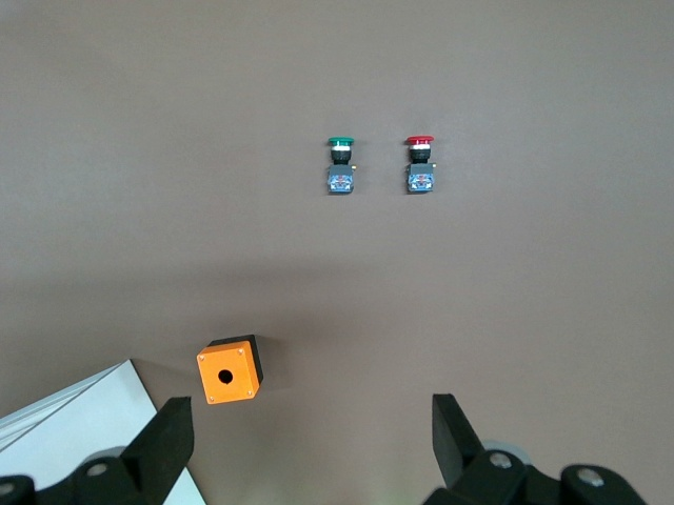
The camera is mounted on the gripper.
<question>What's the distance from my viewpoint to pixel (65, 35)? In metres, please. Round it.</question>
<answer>0.60 metres</answer>
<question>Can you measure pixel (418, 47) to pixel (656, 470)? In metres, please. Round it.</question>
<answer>0.76 metres</answer>
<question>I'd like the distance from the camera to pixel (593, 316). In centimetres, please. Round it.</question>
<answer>62 centimetres</answer>
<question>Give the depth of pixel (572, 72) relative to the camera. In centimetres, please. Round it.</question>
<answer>57 centimetres</answer>
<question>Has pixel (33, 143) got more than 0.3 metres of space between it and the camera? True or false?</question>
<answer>true</answer>
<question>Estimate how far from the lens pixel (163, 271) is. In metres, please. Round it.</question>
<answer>0.64 metres</answer>
